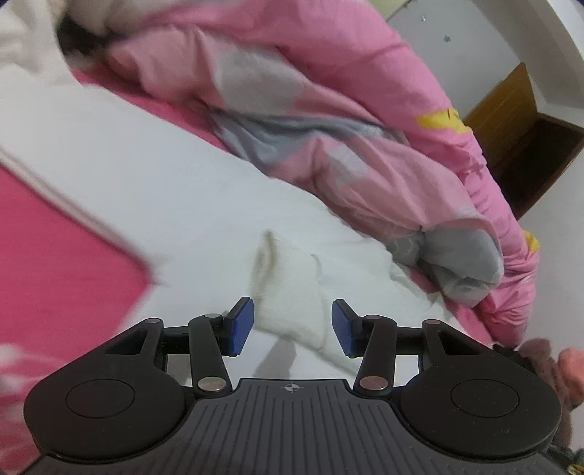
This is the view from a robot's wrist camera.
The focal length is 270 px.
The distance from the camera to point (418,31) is 164.3 cm.
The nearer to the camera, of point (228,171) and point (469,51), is point (228,171).
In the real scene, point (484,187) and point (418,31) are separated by 218.1 cm, point to point.
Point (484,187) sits 44.0 cm from the camera.
